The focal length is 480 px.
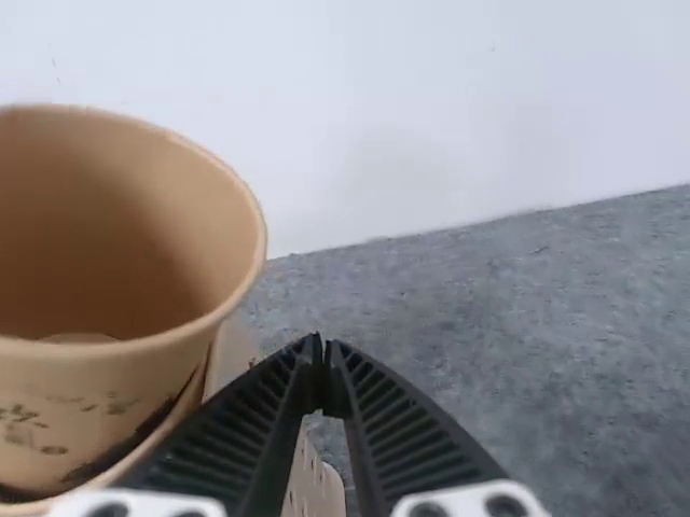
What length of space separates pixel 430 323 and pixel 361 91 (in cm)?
17.0

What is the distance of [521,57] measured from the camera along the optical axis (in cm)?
32.7

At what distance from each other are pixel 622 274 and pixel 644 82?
0.137 m

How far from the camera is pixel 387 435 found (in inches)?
3.63

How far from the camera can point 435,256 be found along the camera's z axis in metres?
0.385

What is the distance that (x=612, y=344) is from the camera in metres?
0.294

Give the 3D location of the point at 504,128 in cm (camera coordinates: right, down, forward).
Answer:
(11.3, -9.9, 37.0)

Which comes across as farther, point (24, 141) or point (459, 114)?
point (459, 114)

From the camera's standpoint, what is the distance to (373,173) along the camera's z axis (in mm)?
394

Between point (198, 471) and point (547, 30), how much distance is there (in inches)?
13.01

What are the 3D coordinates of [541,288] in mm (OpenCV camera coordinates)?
(129, 20, 337)

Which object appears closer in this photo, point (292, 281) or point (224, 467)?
point (224, 467)

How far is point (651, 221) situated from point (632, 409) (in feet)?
0.535

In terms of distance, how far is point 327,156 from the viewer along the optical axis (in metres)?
0.380

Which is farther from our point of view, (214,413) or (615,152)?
(615,152)

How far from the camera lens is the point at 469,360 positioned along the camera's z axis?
30.6cm

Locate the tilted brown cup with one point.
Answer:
(98, 291)

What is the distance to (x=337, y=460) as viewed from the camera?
0.910 feet
